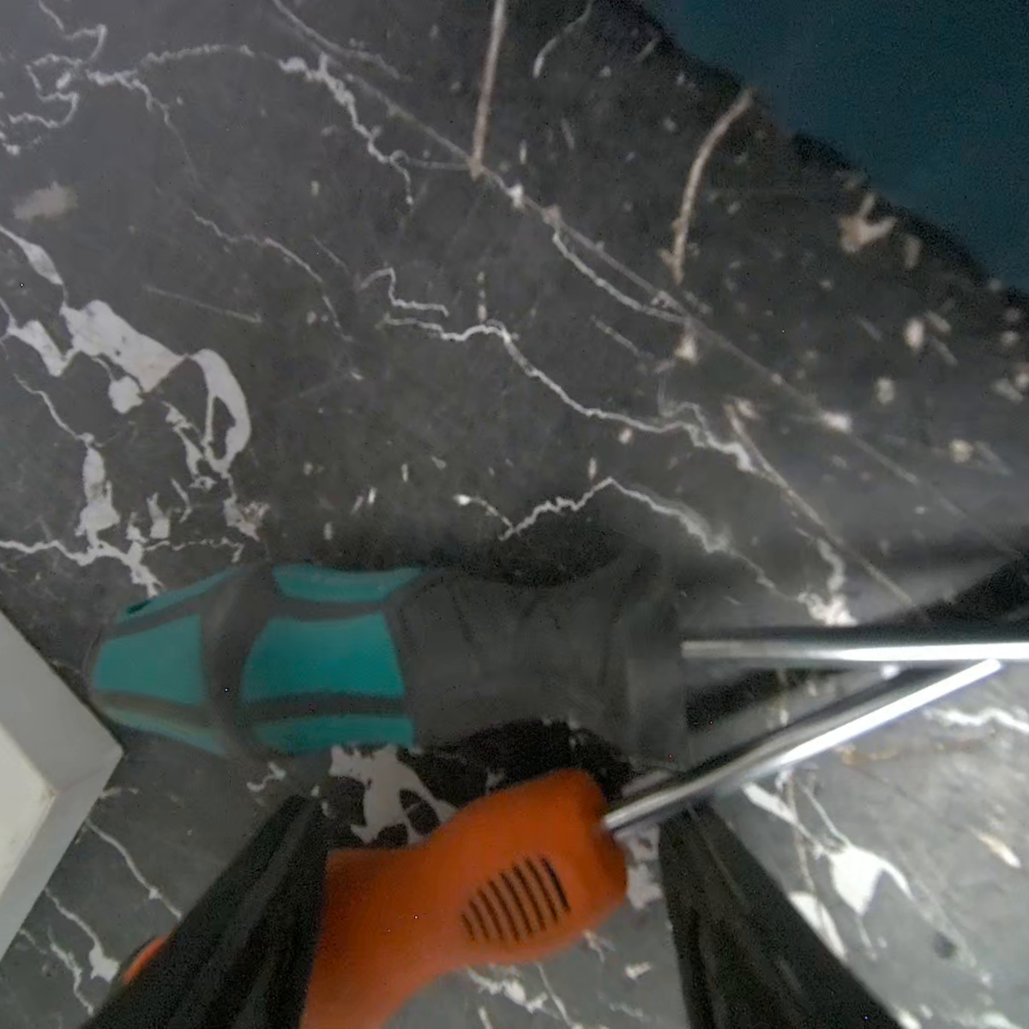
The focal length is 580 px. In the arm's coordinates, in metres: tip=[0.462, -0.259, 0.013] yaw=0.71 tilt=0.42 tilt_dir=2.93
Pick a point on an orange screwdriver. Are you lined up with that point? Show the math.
Orange screwdriver: at (474, 892)
Where the gripper would land: (496, 829)
Error right in the picture ≈ 0.001 m
Error up in the picture ≈ 0.003 m
Picture right, in the arm's axes = (cos(yaw), sin(yaw)) = (cos(0.71), sin(0.71)) = (0.758, 0.652)
Picture up, in the arm's axes = (-sin(yaw), cos(yaw)) = (-0.652, 0.758)
Move = error right * picture right + error up * picture up = 0.001 * (0.758, 0.652) + 0.003 * (-0.652, 0.758) = (-0.001, 0.003) m
Goal = tip + move = (0.462, -0.259) + (-0.001, 0.003) = (0.461, -0.256) m
Distance to move = sqrt((-0.001)^2 + 0.003^2) = 0.003 m
Lined up (within 0.02 m)? 0.003 < 0.02, so yes
